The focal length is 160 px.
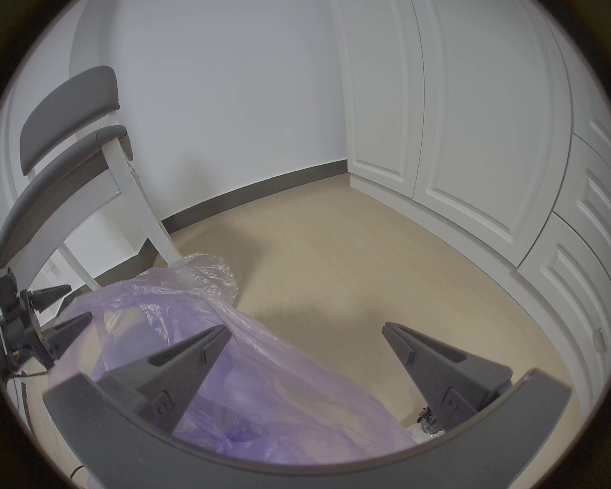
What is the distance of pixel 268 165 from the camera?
0.825m

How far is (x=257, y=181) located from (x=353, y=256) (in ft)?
2.201

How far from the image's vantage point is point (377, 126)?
20.01 inches

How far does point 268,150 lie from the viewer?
77.7 cm

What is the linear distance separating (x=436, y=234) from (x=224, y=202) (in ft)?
3.227

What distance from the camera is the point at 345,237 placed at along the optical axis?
547 mm

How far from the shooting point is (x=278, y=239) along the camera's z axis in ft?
1.933

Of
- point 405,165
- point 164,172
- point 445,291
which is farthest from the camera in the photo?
point 164,172

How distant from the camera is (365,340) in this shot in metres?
0.296

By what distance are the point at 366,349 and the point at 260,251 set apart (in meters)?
0.432

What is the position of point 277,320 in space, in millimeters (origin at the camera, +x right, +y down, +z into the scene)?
(-65, 175, 357)

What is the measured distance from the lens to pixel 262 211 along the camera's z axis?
78.1 cm

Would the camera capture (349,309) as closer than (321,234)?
Yes

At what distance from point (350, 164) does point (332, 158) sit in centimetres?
22.8

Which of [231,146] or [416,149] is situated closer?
[416,149]

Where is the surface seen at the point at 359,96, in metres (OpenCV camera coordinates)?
(0.216, -0.595, 0.503)

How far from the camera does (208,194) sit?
0.774 m

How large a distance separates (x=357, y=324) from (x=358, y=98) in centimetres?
79.4

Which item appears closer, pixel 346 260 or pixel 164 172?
pixel 346 260

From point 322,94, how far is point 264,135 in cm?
39.6

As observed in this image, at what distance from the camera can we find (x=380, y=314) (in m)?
0.331

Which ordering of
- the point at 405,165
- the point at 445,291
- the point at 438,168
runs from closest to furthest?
the point at 445,291 < the point at 438,168 < the point at 405,165

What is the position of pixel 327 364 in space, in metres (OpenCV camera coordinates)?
(0.044, 0.229, 0.272)
